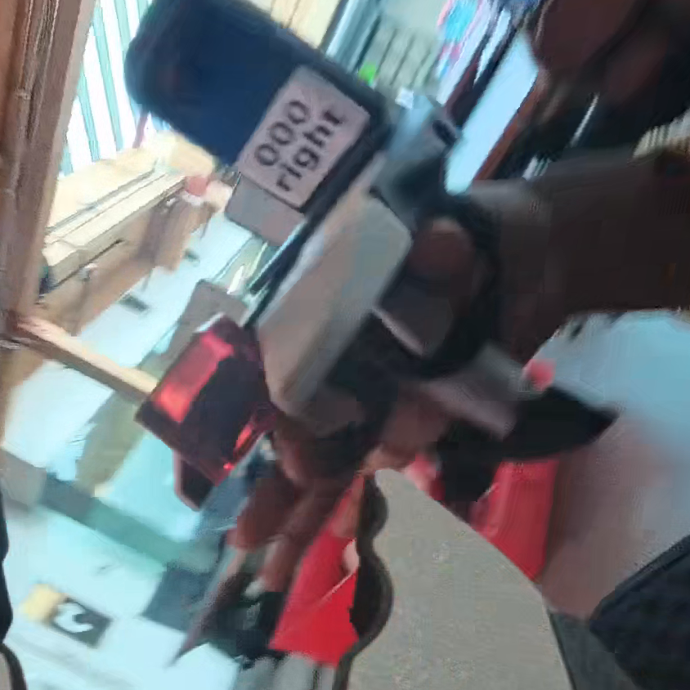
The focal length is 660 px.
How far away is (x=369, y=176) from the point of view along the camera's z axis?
0.551 feet

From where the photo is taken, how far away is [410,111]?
0.212m

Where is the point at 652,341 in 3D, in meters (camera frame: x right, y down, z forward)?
(0.209, 0.010, 0.559)

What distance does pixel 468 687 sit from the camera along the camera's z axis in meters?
0.076

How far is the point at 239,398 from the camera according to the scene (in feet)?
0.458

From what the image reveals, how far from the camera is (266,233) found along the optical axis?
1650mm

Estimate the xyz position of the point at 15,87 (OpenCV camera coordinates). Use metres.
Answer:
(-2.129, -1.595, 4.355)

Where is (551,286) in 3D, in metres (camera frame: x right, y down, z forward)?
(0.068, -0.015, 0.275)

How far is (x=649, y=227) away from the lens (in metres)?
0.288

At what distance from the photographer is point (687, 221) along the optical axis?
291 millimetres

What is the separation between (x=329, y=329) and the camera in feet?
0.461

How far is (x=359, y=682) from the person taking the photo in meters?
0.074
